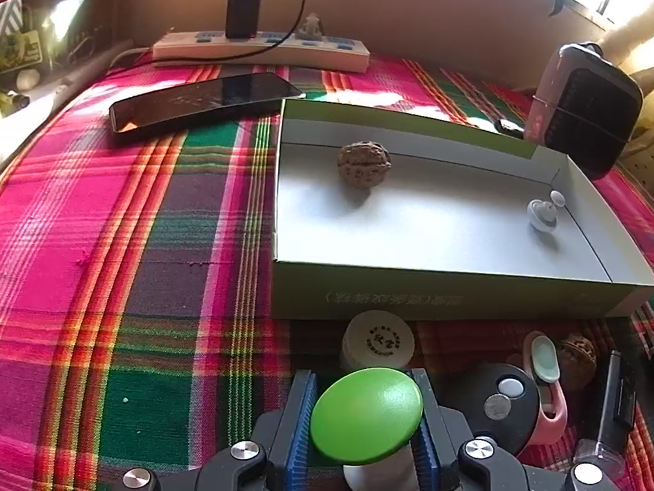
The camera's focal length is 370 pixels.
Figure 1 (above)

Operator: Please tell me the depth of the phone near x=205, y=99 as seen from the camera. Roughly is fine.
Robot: 242 mm
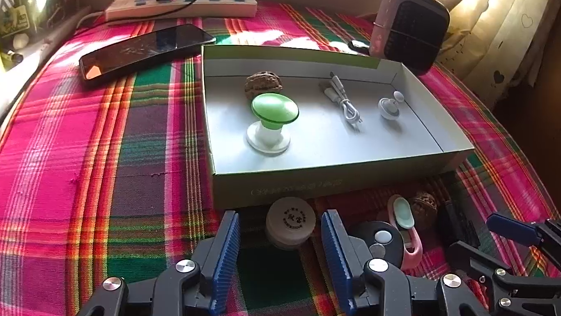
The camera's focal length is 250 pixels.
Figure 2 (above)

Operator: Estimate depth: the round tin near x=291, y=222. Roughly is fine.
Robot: 132 mm
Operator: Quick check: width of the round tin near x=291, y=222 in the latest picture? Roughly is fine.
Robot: 27 mm
